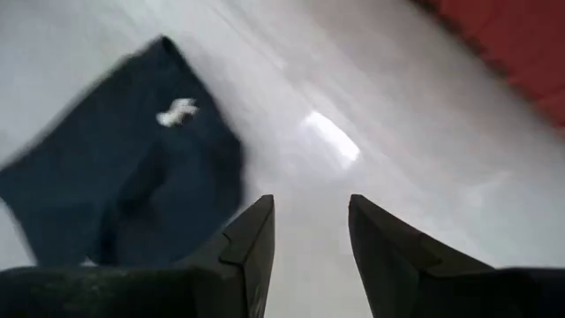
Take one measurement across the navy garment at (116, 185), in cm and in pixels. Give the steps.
Physical span ≈ 28.5 cm
Edge pixels: (31, 246), (219, 112)
Span in the image = √((219 - 31)² + (246 - 112)²) = 231 px
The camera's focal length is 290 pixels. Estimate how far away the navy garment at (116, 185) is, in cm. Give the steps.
Distance = focal length × physical span / span in the image = 290 × 28.5 / 231 = 35.8 cm
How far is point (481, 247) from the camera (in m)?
0.297
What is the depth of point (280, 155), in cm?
33.8
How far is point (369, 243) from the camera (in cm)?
8.4
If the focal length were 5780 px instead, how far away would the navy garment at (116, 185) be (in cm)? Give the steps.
Distance = focal length × physical span / span in the image = 5780 × 28.5 / 231 = 713.1 cm
